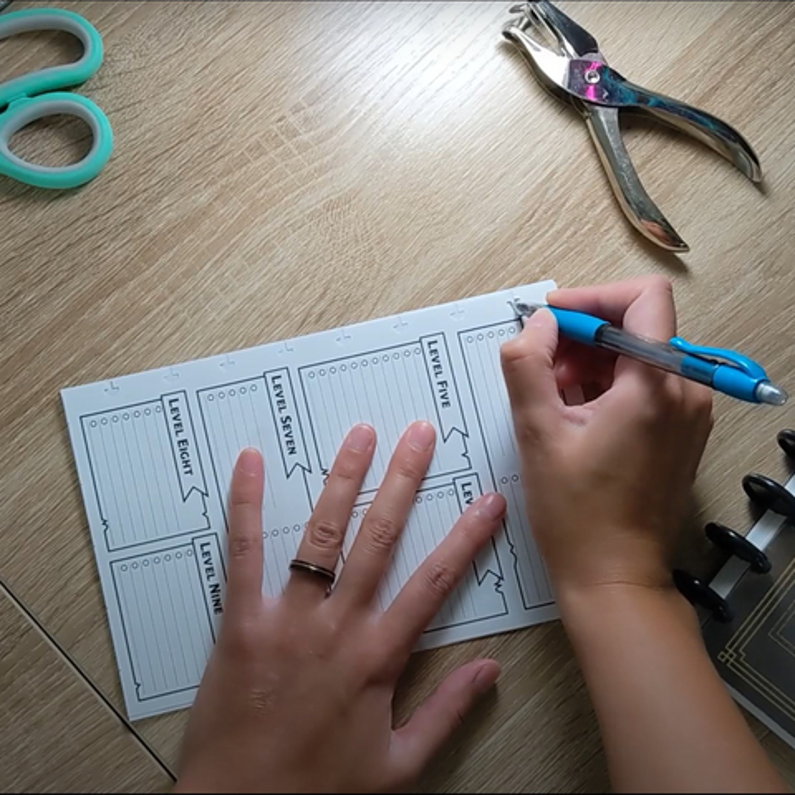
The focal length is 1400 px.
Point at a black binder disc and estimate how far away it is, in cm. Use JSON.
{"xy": [737, 547], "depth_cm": 61.6}
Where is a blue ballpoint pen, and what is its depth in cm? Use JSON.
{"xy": [671, 355], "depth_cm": 58.6}
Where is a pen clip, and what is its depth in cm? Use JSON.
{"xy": [721, 356], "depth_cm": 58.7}
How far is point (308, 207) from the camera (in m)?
0.66
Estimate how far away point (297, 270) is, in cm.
65.3
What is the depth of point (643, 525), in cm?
59.5
